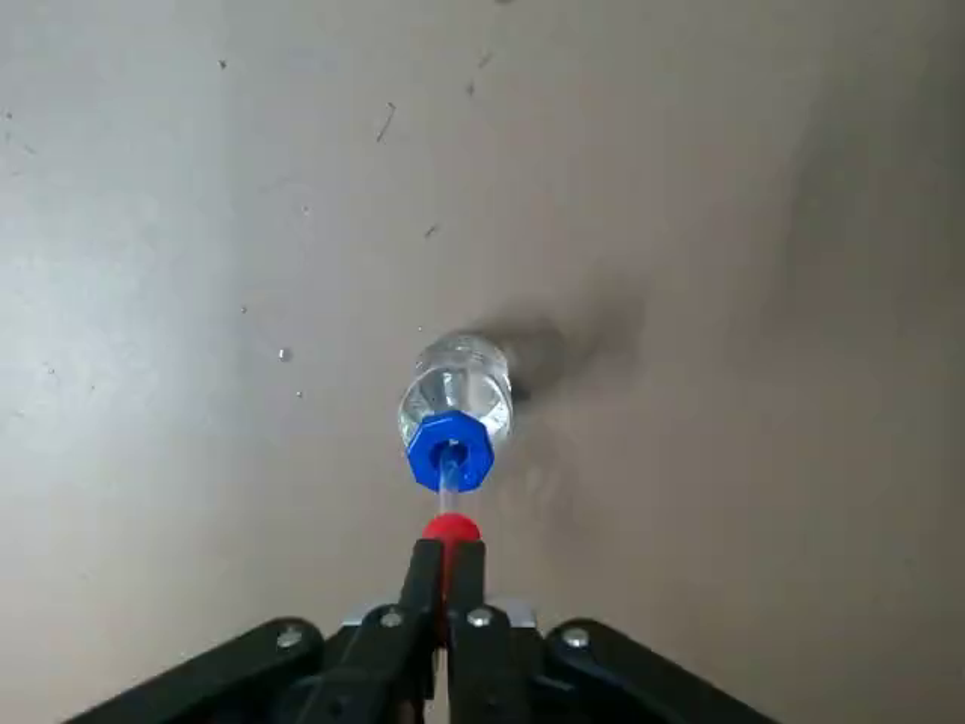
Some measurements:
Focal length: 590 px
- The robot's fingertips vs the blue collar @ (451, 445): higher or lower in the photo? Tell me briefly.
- The robot's fingertips are lower in the photo.
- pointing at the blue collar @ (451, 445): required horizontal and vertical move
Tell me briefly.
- You'd go 0.6 cm to the left and 1.0 cm up.
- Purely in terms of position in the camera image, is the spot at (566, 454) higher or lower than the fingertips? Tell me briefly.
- In the camera image, the spot at (566, 454) appears higher than the fingertips.
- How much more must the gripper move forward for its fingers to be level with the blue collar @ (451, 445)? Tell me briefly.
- That'd be 9.4 cm.
